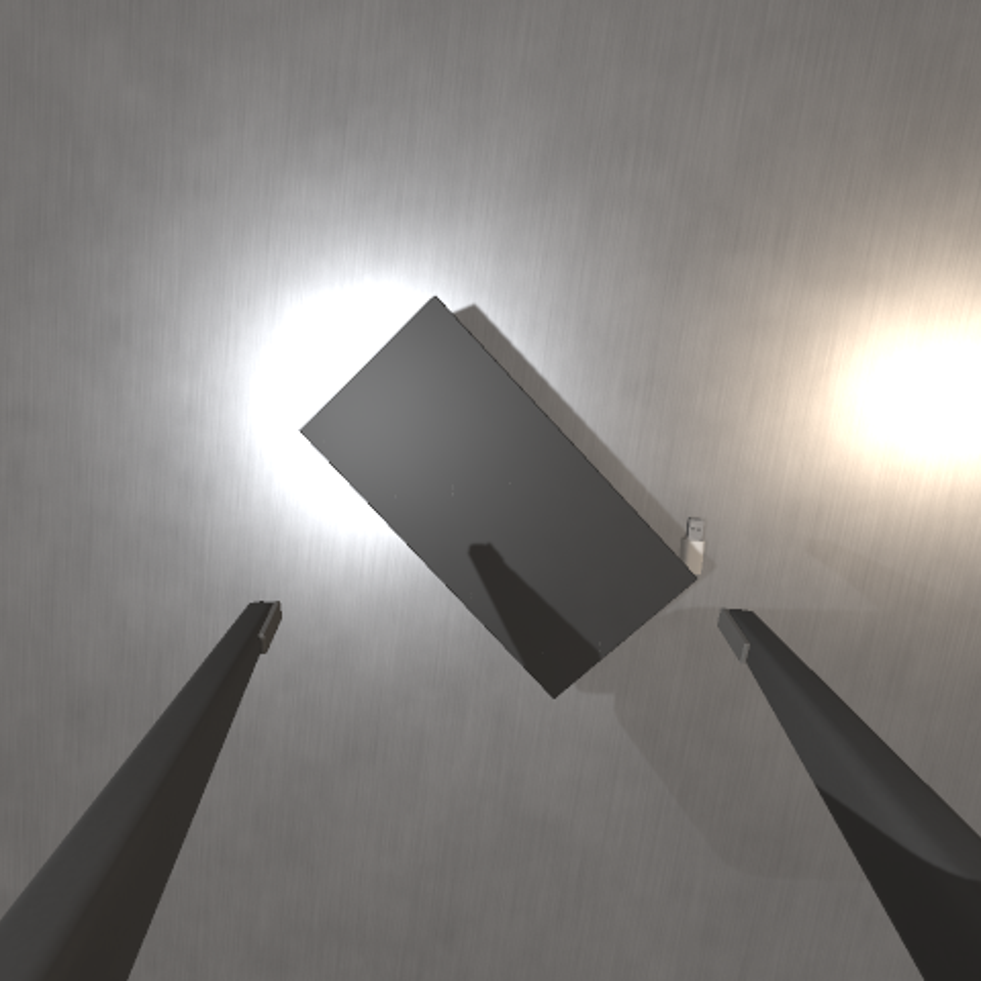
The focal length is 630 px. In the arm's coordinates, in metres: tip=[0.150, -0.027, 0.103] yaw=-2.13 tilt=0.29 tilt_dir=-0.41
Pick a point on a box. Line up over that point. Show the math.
Box: at (495, 499)
Spot straight below the gripper: (492, 508)
Error right in the image: about 0.001 m
Error up in the image: about 0.004 m
Image right, in the arm's axes = (cos(yaw), sin(yaw)) = (cos(-2.13), sin(-2.13)) = (-0.531, -0.848)
Image up, in the arm's axes = (-sin(yaw), cos(yaw)) = (0.848, -0.531)
Move = error right * image right + error up * image up = 0.001 * (-0.531, -0.848) + 0.004 * (0.848, -0.531) = (0.003, -0.003) m
New position = tip + move = (0.150, -0.027) + (0.003, -0.003) = (0.153, -0.030) m
Distance to move = sqrt(0.003^2 + (-0.003)^2) = 0.004 m
Lined up before the move (within 0.02 m)? 0.004 < 0.02, so yes
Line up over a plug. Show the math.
Plug: at (693, 546)
Spot straight below the gripper: (492, 508)
Error right in the image: about 0.117 m
Error up in the image: about -0.029 m
Image right, in the arm's axes = (cos(yaw), sin(yaw)) = (cos(-2.13), sin(-2.13)) = (-0.531, -0.848)
Image up, in the arm's axes = (-sin(yaw), cos(yaw)) = (0.848, -0.531)
Move = error right * image right + error up * image up = 0.117 * (-0.531, -0.848) + (-0.029) * (0.848, -0.531) = (-0.087, -0.084) m
New position = tip + move = (0.150, -0.027) + (-0.087, -0.084) = (0.063, -0.111) m
Distance to move = sqrt((-0.087)^2 + (-0.084)^2) = 0.121 m
Lined up before the move (within 0.02 m)? 0.121 >= 0.02, so no
